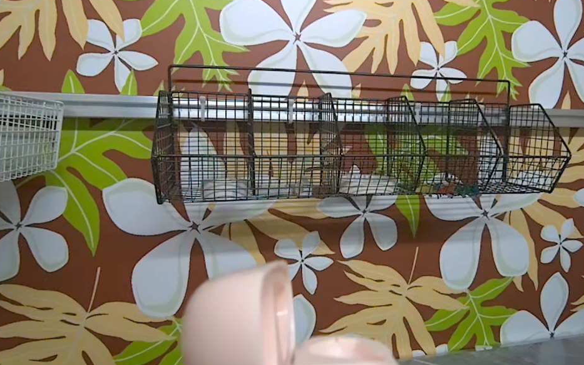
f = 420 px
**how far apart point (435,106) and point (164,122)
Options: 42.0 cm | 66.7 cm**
42.0 cm

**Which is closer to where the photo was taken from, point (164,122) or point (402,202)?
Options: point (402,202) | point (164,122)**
point (164,122)

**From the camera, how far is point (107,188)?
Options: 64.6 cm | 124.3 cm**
64.6 cm

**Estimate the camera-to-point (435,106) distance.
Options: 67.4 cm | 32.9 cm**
67.4 cm

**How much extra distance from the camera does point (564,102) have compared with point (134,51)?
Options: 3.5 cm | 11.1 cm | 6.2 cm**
11.1 cm

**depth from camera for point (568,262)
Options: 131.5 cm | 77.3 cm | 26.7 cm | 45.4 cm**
77.3 cm

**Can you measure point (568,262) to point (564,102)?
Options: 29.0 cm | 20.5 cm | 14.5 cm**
29.0 cm

